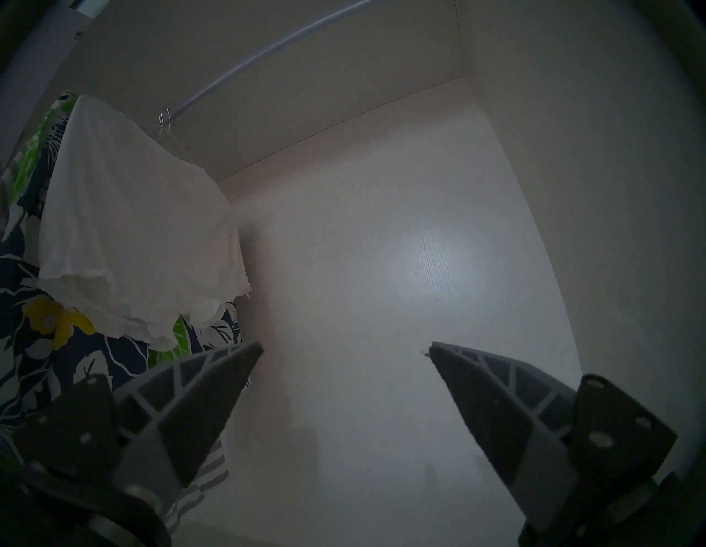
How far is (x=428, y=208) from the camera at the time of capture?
0.52 m

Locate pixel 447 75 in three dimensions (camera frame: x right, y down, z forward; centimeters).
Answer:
(22.5, -44.4, 55.7)

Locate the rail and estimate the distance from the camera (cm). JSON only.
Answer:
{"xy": [270, 48], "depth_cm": 42.6}

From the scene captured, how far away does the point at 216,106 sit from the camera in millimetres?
518

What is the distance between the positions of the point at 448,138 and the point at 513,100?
0.18m

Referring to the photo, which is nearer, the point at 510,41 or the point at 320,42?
the point at 510,41

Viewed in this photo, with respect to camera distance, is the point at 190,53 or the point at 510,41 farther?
the point at 190,53

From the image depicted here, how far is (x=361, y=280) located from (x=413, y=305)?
0.11m

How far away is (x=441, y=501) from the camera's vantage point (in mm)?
385

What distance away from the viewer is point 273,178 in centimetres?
68.7

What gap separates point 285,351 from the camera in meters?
0.56

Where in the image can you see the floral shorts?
(57, 362)

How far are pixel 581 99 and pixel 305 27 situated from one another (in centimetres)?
43.6

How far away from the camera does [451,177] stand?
514 millimetres

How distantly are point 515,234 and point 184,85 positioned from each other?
2.248 feet

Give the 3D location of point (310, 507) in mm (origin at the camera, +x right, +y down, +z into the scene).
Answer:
(-76, 463, 456)

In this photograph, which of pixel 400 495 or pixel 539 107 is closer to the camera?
pixel 539 107

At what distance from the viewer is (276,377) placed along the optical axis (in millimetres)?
549

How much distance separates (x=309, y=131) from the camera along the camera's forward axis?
2.151 feet
